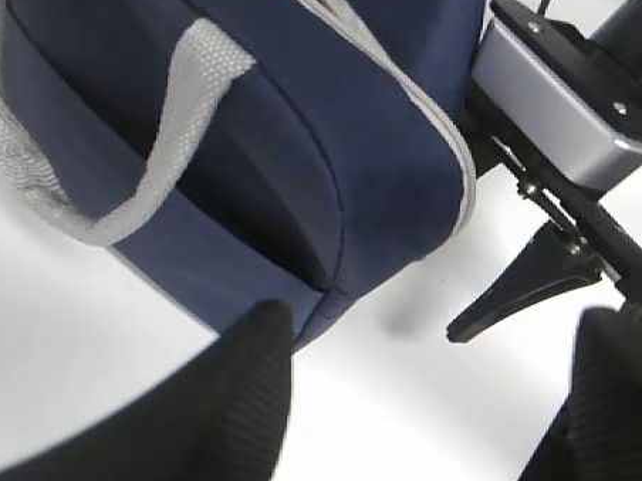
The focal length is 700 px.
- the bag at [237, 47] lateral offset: 5.6 centimeters to the left
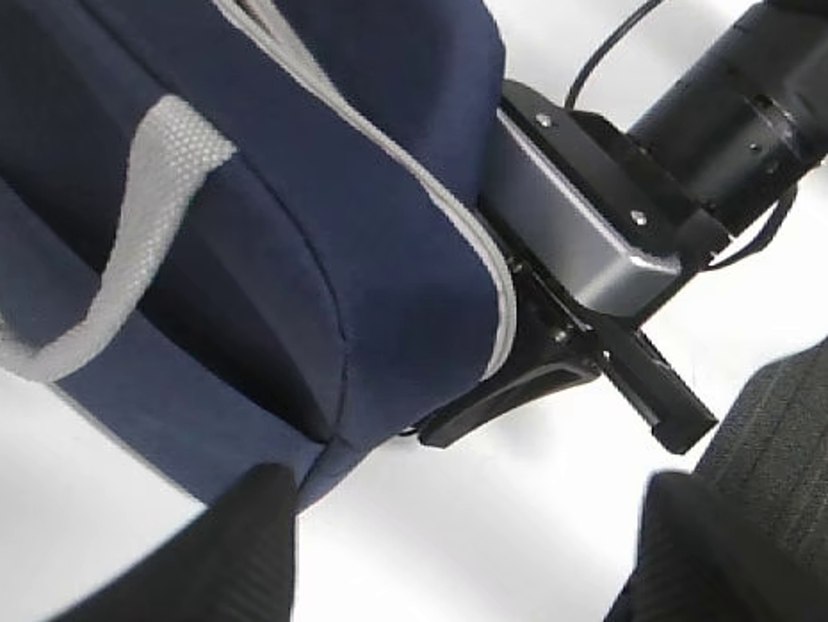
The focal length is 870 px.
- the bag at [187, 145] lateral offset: 6.3 centimeters to the left
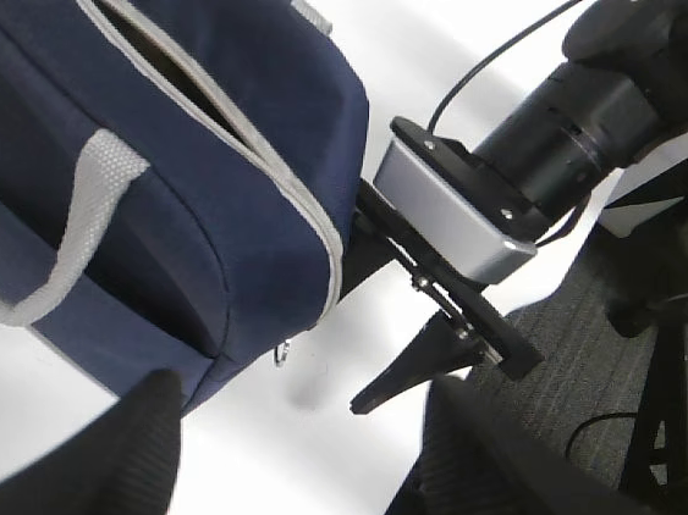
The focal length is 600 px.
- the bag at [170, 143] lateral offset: 4.5 centimeters to the left
